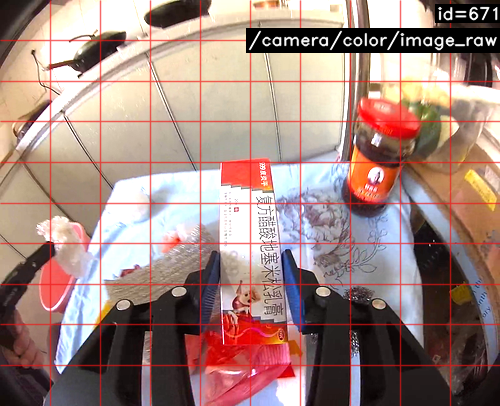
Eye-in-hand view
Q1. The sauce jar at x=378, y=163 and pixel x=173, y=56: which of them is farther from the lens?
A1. pixel x=173, y=56

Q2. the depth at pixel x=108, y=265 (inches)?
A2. ~9.4 in

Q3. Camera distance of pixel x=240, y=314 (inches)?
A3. ~4.0 in

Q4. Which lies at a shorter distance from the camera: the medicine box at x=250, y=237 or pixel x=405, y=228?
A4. the medicine box at x=250, y=237

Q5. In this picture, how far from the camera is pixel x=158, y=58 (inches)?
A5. ~17.1 in

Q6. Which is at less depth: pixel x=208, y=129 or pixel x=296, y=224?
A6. pixel x=296, y=224

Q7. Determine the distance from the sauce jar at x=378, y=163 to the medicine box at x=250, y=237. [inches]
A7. ~5.4 in

